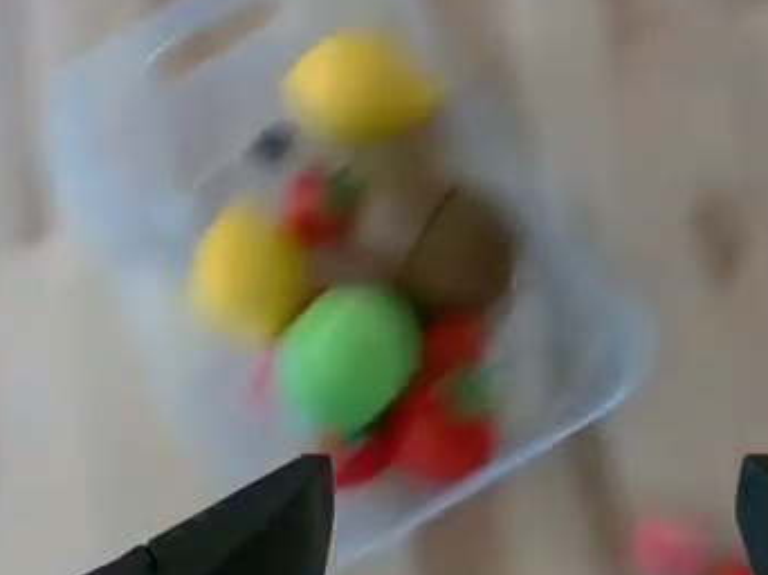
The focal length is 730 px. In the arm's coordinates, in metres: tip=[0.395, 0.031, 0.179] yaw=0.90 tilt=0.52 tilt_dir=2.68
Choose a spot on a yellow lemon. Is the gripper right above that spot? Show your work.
Yellow lemon: at (362, 97)
Going straight down, the gripper lands at: (570, 488)
Error right in the image ~ -0.076 m
Error up in the image ~ 0.149 m
Image right, in the arm's axes = (cos(yaw), sin(yaw)) = (cos(0.90), sin(0.90)) = (0.622, 0.783)
Image up, in the arm's axes = (-sin(yaw), cos(yaw)) = (-0.783, 0.622)
Move = error right * image right + error up * image up = -0.076 * (0.622, 0.783) + 0.149 * (-0.783, 0.622) = (-0.164, 0.033) m
Target = tip + move = (0.395, 0.031) + (-0.164, 0.033) = (0.231, 0.064) m
Distance to move = sqrt((-0.164)**2 + 0.033**2) = 0.167 m
Lined up (within 0.02 m)? 0.167 >= 0.02, so no
